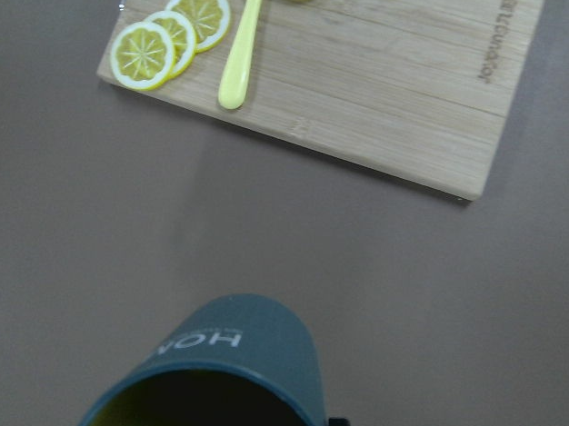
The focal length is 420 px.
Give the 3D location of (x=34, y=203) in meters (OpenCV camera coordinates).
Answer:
(-0.222, -0.009, 0.375)

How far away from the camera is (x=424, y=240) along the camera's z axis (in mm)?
324

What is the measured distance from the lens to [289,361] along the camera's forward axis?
5.61 inches

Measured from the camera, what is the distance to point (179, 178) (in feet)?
1.18

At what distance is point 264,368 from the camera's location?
129 mm

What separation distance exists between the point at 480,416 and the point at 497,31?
0.29 m

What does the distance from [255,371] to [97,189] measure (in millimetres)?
296

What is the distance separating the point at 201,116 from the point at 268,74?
69 mm

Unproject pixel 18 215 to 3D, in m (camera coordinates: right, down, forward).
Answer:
(-0.237, 0.002, 0.376)

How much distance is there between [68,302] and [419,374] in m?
0.29

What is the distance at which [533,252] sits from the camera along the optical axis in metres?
0.31

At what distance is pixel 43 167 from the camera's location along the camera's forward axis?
379mm

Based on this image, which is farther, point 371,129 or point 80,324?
point 80,324

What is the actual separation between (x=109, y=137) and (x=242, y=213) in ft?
0.46

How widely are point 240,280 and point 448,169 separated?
0.597 feet

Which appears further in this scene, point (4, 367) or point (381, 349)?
point (4, 367)

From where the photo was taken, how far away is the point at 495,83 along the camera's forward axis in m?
0.31

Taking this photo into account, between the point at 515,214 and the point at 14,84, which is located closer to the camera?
the point at 515,214

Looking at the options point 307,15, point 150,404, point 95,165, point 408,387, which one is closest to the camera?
point 150,404

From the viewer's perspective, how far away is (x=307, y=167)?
1.127 feet

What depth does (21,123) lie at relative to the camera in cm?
38.7

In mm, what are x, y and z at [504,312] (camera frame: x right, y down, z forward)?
(163, 73, 310)

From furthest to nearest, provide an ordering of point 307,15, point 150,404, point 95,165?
point 95,165
point 307,15
point 150,404
